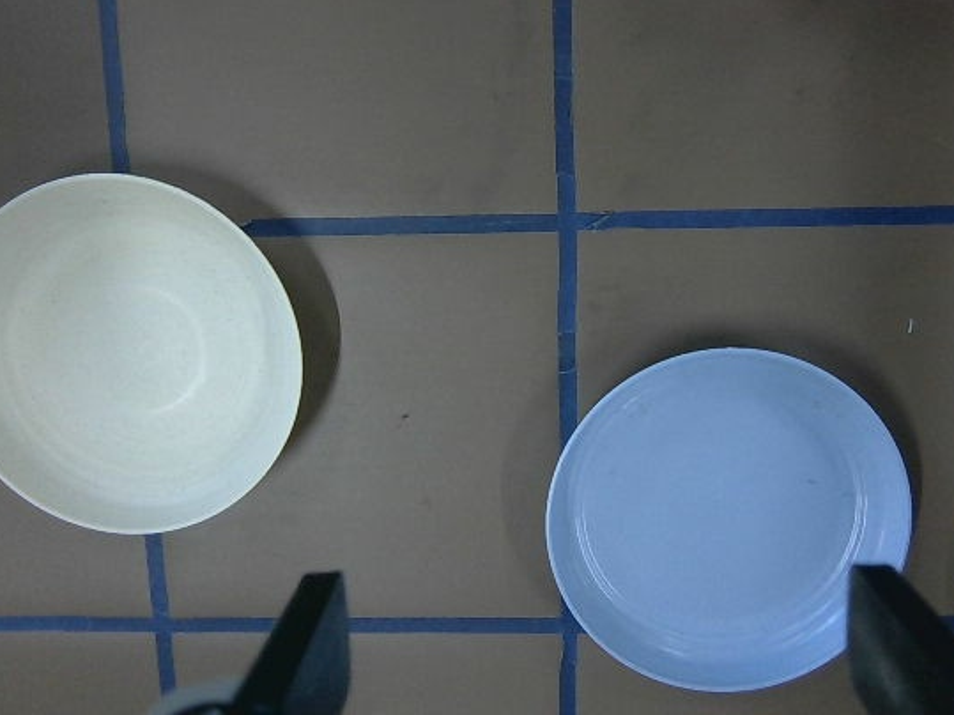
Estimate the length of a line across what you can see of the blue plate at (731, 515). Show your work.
Real size ≈ 20.3 cm
Edges: (619, 663), (829, 375)
Apparent size = √((829 - 619)² + (663 - 375)²) = 356 px
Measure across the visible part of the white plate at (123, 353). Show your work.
Real size ≈ 20.5 cm
Edges: (132, 176), (132, 535)
Apparent size = 535 - 176 = 359 px
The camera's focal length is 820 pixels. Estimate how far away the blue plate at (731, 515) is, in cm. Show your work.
Depth = focal length · real size / apparent size = 820 · 20.3 / 356 = 46.8 cm
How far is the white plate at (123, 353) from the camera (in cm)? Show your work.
Depth = focal length · real size / apparent size = 820 · 20.5 / 359 = 46.8 cm
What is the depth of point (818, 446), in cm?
46.8
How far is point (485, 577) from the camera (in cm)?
48.9
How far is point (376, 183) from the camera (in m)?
0.456
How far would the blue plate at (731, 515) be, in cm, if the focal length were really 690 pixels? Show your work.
Depth = focal length · real size / apparent size = 690 · 20.3 / 356 = 39.3 cm
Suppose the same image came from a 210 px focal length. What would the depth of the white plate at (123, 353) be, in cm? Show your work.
Depth = focal length · real size / apparent size = 210 · 20.5 / 359 = 12.0 cm
